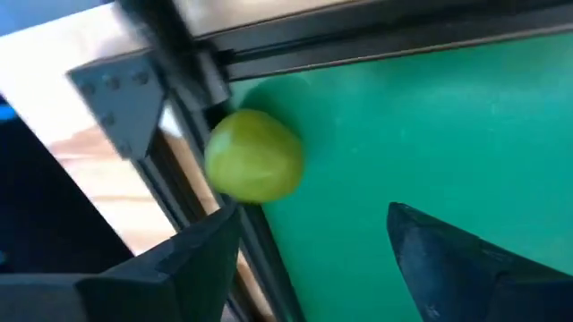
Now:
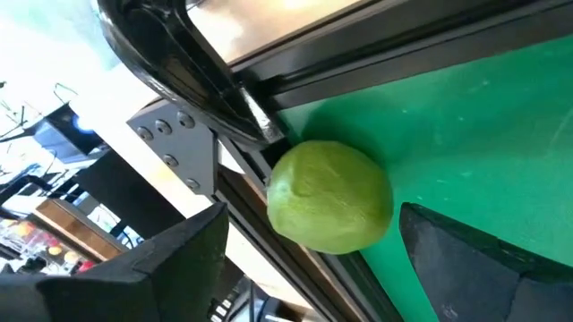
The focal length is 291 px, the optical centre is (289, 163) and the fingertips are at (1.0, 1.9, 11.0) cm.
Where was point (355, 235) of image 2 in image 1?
[275, 181]
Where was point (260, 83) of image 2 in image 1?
[216, 54]
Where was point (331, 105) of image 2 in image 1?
[265, 86]
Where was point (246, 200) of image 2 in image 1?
[170, 168]
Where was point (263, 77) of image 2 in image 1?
[221, 48]
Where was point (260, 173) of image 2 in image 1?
[197, 135]
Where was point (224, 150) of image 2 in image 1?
[167, 111]
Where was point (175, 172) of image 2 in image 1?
[107, 132]
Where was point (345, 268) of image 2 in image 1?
[253, 228]
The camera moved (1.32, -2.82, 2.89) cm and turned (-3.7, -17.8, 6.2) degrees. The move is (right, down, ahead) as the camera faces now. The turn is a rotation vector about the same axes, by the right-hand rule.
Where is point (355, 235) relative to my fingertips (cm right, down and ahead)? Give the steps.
In image 1: (275, 181)
Lens distortion: small
With the camera's turn undone = (275, 181) rotated by (3.7, 17.8, -6.2) degrees = (368, 159)
Disparity in y = 159 − 235 = -76 px
Pixels from centre = 159 − 163 = -4 px
Depth = (focal length × move down − pixels from centre × move ahead) / disparity = (291 × (-2.82) − (-4) × 2.89) / (-76) = (-820.62 − (-11.56)) / (-76) = -809.06 / (-76) = 10.6 cm
Right of the camera = (x − centre x) × depth / focal length = (355 − 289) × 10.6 / 291 = 2.4 cm
Down from the camera = (y − centre y) × depth / focal length = (235 − 163) × 10.6 / 291 = 2.6 cm
Offset = (right, down, depth) − fingertips = (2.4, 2.6, 10.6) − (1.0, 1.9, 11.0) = (1.4, 0.7, -0.4) cm
Is that point where the fingertips would close? yes
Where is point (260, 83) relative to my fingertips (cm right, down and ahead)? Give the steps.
In image 1: (216, 54)
Lens distortion: small
With the camera's turn undone = (216, 54) rotated by (3.7, 17.8, -6.2) degrees = (295, 40)
Disparity in y = 40 − 83 = -43 px
Pixels from centre = 40 − 163 = -123 px
Depth = (focal length × move down − pixels from centre × move ahead) / disparity = (291 × (-2.82) − (-123) × 2.89) / (-43) = (-820.62 − (-355.47)) / (-43) = -465.15 / (-43) = 10.8 cm
Right of the camera = (x − centre x) × depth / focal length = (260 − 289) × 10.8 / 291 = -1.1 cm
Down from the camera = (y − centre y) × depth / focal length = (83 − 163) × 10.8 / 291 = -3.0 cm
Offset = (right, down, depth) − fingertips = (-1.1, -3.0, 10.8) − (1.0, 1.9, 11.0) = (-2.1, -4.9, -0.2) cm
Is that point where the fingertips would close? no
